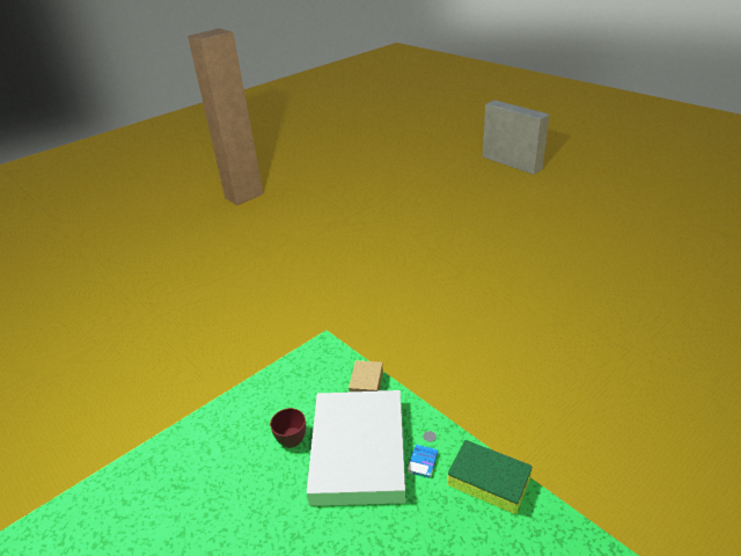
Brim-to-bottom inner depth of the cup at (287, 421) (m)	0.039
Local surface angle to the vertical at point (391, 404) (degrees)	90
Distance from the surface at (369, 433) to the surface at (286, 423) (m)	0.153
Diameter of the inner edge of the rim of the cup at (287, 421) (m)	0.055
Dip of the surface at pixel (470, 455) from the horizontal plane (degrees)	0
